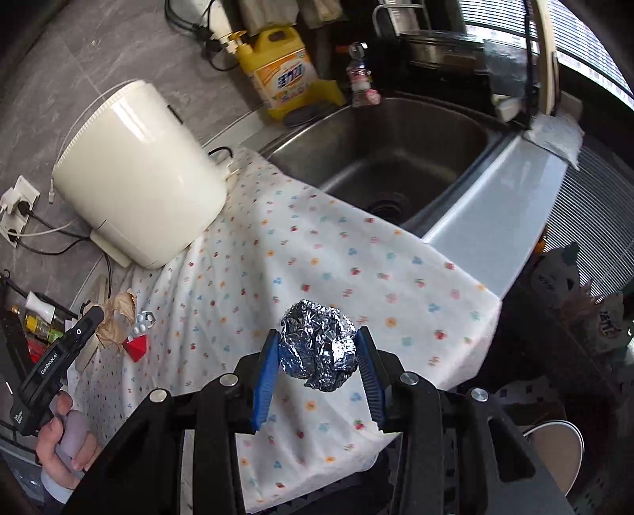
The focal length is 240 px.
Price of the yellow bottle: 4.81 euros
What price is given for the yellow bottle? 4.81 euros
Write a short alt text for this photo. Gripper at a cloth-covered kitchen counter
What is the depth value of the point near (277, 253), in mm? No need to be exact. Format: JSON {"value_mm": 241}
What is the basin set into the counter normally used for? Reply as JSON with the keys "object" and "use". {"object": "sink", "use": "washing dishes, food and hands"}
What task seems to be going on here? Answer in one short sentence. A gripper seems to be picking up or putting down a crumpled ball of foil.
